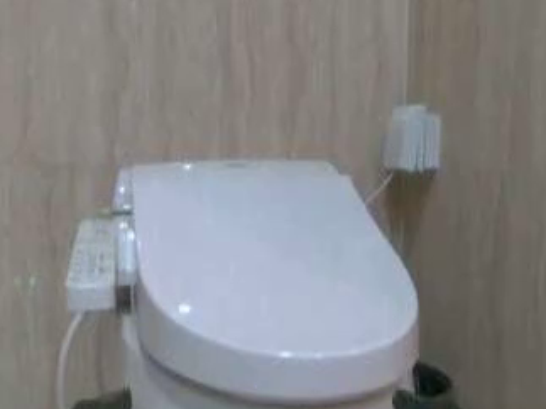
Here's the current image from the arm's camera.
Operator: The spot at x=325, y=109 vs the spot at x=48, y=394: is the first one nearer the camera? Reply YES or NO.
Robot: NO.
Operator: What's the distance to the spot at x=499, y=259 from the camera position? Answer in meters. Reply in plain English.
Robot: The spot at x=499, y=259 sits about 1.012 metres away.
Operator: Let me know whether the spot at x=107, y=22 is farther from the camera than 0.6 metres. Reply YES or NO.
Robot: YES.
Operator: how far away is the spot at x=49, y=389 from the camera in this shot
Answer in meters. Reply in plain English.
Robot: Close to 1.078 metres.
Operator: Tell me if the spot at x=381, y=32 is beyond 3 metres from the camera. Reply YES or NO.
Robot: NO.
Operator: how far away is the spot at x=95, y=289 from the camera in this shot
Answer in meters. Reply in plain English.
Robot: Its depth is about 0.671 metres.
